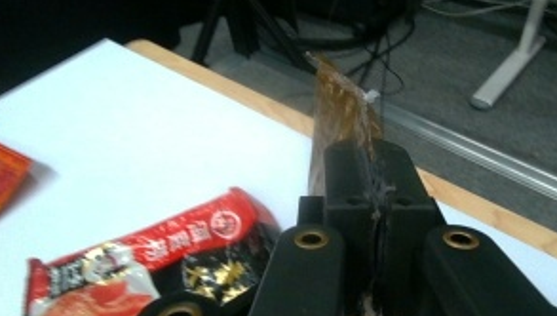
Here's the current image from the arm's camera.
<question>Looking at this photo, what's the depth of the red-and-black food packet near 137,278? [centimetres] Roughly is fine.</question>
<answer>Around 36 centimetres.</answer>
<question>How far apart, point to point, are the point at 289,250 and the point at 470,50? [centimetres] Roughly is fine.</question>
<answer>Around 176 centimetres.</answer>
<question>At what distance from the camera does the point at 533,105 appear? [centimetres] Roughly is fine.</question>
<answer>Around 134 centimetres.</answer>
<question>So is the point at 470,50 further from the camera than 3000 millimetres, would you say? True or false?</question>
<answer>False.</answer>
